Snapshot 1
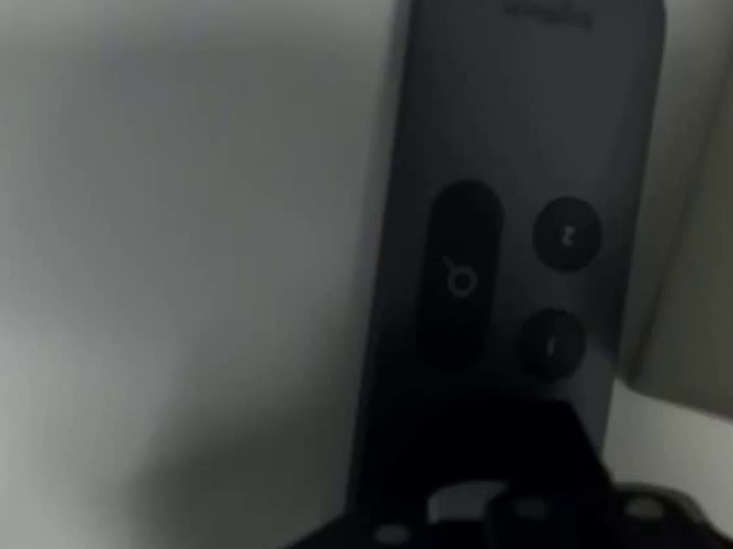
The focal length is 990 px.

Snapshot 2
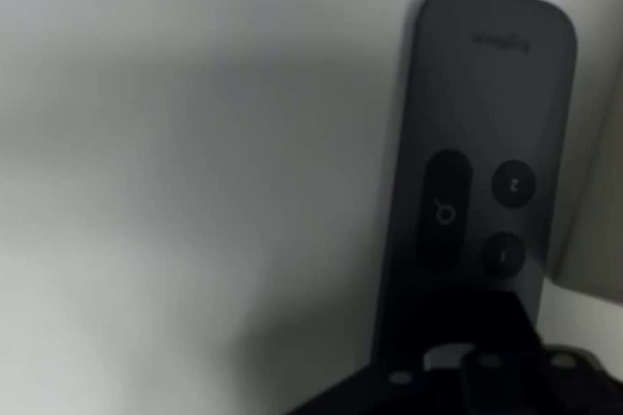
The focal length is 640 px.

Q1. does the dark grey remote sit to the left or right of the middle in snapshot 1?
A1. right

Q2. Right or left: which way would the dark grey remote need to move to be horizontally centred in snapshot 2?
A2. left

